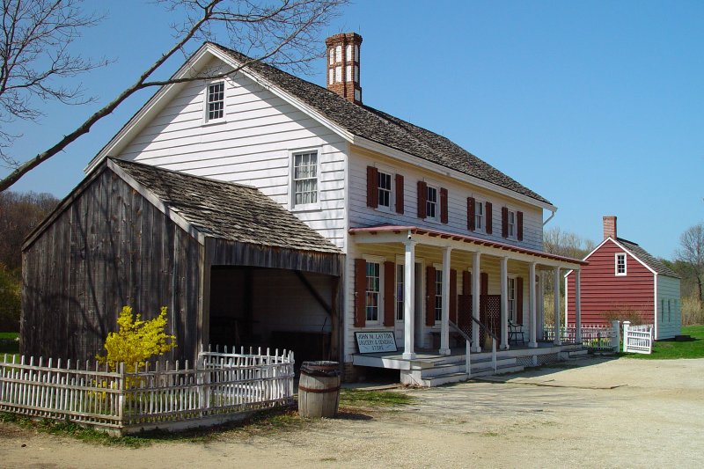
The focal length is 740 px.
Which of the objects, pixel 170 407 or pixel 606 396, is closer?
pixel 170 407

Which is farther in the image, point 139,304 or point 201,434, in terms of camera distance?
point 139,304

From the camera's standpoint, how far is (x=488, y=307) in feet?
75.3

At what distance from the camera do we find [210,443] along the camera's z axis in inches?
391

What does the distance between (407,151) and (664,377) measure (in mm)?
9673

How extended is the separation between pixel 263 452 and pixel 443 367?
9044 mm

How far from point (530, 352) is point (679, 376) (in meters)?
4.27

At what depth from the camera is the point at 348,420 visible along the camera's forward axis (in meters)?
11.9

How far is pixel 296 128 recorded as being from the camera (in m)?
18.6

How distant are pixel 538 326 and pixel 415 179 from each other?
33.7ft

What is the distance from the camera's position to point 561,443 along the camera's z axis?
409 inches

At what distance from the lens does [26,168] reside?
15.2 meters

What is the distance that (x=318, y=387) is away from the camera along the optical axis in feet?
38.7

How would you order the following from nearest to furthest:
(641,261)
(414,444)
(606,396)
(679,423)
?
(414,444) < (679,423) < (606,396) < (641,261)

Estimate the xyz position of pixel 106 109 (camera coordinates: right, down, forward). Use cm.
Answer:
(-512, -260, 1534)

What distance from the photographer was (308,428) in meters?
11.0

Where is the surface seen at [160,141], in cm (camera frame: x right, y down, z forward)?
(-548, -267, 2108)

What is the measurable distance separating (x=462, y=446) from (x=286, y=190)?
10053 mm

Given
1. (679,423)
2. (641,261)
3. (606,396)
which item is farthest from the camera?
(641,261)

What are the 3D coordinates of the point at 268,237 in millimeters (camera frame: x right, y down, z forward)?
(-1725, 55, 15281)

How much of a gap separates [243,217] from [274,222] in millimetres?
1350

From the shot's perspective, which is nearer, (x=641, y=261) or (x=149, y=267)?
(x=149, y=267)

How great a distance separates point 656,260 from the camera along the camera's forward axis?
4103cm
